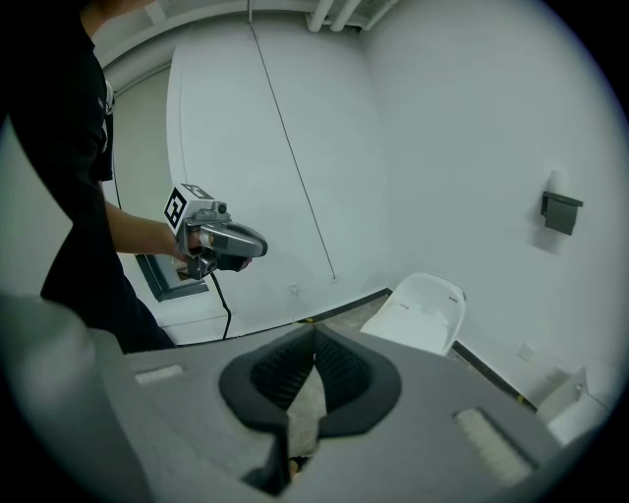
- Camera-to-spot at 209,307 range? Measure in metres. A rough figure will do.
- About 1.06 metres from the camera.
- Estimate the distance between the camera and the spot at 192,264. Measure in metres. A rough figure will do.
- 0.23 metres.
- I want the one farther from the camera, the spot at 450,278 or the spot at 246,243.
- The spot at 450,278, I'd say.
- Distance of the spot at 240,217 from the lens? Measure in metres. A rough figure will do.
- It's about 0.91 metres away.
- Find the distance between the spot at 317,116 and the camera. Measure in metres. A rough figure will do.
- The camera is 0.83 metres from the spot at 317,116.
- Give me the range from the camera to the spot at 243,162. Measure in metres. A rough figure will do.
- Approximately 0.81 metres.
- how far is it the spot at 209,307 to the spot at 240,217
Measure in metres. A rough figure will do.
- Just about 0.82 metres.
